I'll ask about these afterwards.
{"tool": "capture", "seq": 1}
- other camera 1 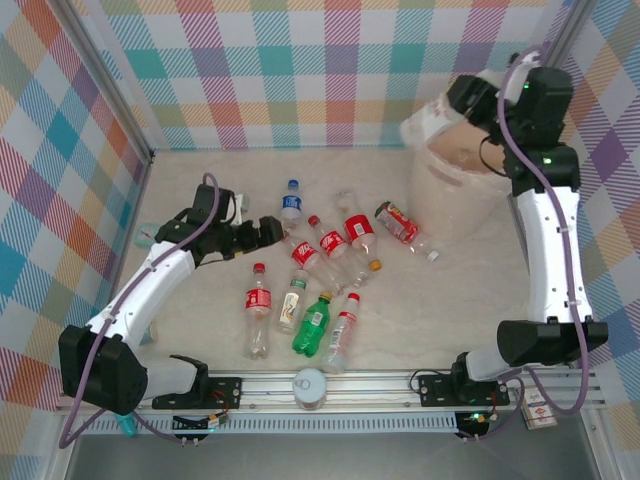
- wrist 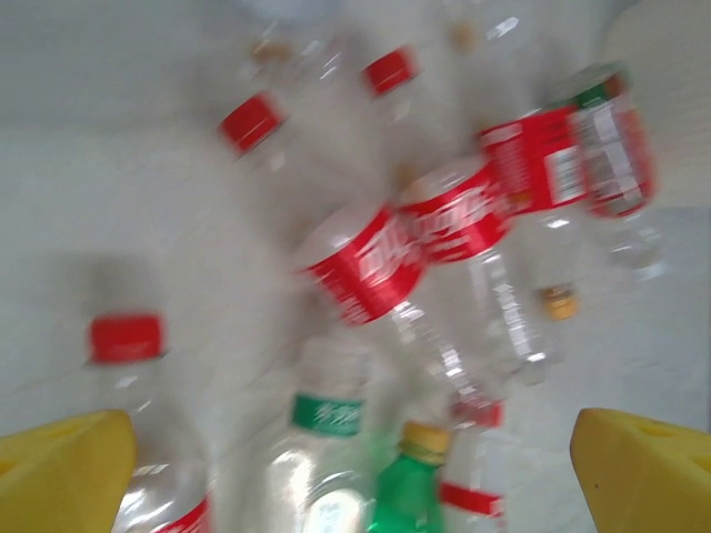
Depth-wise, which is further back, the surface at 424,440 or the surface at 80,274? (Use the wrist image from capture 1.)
surface at 424,440

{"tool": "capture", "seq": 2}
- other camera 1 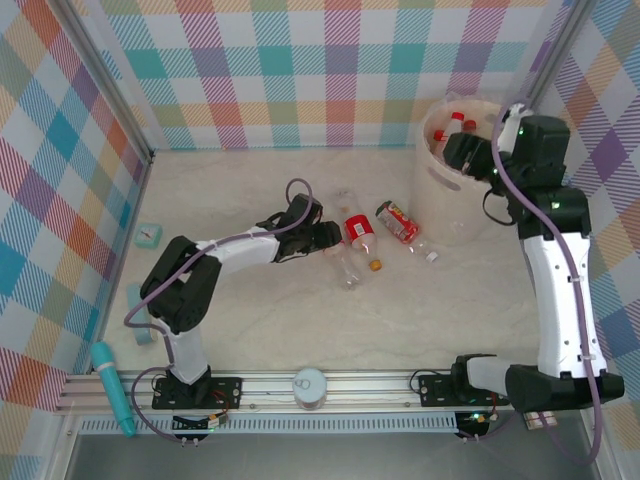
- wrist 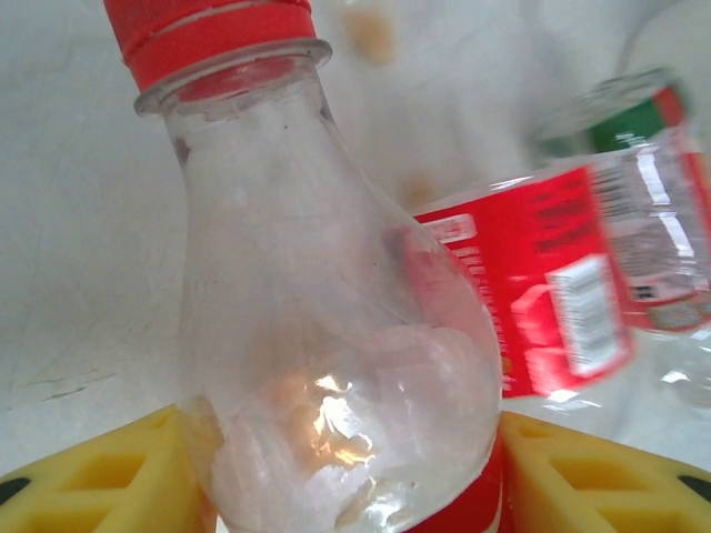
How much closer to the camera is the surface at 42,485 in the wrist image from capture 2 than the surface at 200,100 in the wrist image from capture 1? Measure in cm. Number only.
17.4

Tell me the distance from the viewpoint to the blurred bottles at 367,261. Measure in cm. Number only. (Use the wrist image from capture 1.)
22.1

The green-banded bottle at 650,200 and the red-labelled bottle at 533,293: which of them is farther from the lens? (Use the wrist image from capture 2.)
green-banded bottle

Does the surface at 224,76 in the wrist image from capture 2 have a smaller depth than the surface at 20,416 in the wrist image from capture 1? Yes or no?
yes

